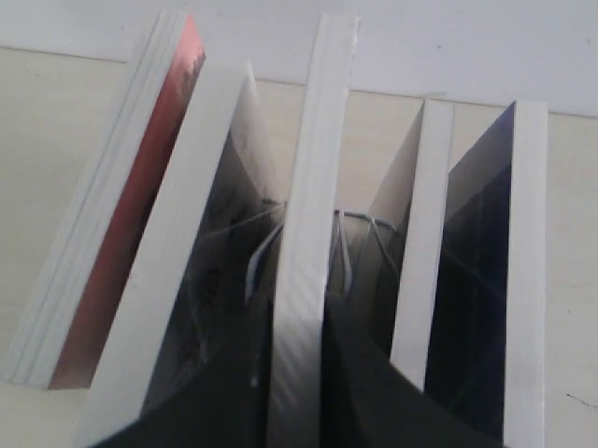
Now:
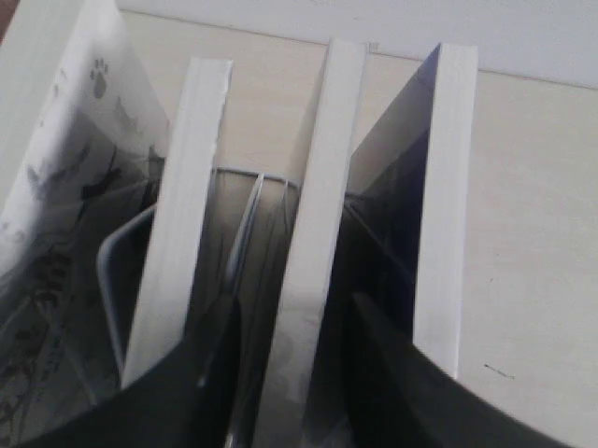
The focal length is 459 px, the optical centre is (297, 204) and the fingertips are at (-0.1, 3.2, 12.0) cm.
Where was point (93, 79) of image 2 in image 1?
[241, 138]
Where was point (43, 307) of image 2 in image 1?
[205, 308]
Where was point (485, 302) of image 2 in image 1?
[565, 333]
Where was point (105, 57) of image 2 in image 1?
[247, 121]
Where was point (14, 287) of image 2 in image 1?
[194, 289]
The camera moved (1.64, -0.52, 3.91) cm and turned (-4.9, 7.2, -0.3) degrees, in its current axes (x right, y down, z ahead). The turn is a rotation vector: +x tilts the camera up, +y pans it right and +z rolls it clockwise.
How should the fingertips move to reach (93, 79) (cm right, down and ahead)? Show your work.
In image 1: (241, 138)
Lens distortion: small
Without the rotation = (241, 138) rotated by (4.9, -7.2, 0.3) degrees = (180, 95)
Parallax in x = 180 - 93 = 87 px
Pixels from centre = 180 - 297 = -117 px
Depth = (focal length × move right - pixels from centre × move ahead) / parallax = (459 × 1.64 - (-117) × 3.91) / 87 = (752.76 - (-457.47)) / 87 = 1210.23 / 87 = 13.9 cm
Right of the camera = (x - centre x) × depth / focal length = (93 - 297) × 13.9 / 459 = -6.2 cm
Down from the camera = (y - centre y) × depth / focal length = (79 - 204) × 13.9 / 459 = -3.8 cm
From the fingertips = (right, down, depth) - fingertips = (-6.2, -3.8, 13.9) - (-0.1, 3.2, 12.0) = (-6.1, -7.0, 1.9) cm
Between the fingers? no
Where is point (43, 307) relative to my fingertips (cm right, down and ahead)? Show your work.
In image 1: (205, 308)
Lens distortion: small
Without the rotation = (205, 308) rotated by (4.9, -7.2, 0.3) degrees = (145, 270)
Parallax in x = 145 - 43 = 102 px
Pixels from centre = 145 - 297 = -152 px
Depth = (focal length × move right - pixels from centre × move ahead) / parallax = (459 × 1.64 - (-152) × 3.91) / 102 = (752.76 - (-594.32)) / 102 = 1347.08 / 102 = 13.2 cm
Right of the camera = (x - centre x) × depth / focal length = (43 - 297) × 13.2 / 459 = -7.3 cm
Down from the camera = (y - centre y) × depth / focal length = (307 - 204) × 13.2 / 459 = 3.0 cm
From the fingertips = (right, down, depth) - fingertips = (-7.3, 3.0, 13.2) - (-0.1, 3.2, 12.0) = (-7.2, -0.2, 1.2) cm
Between the fingers? no
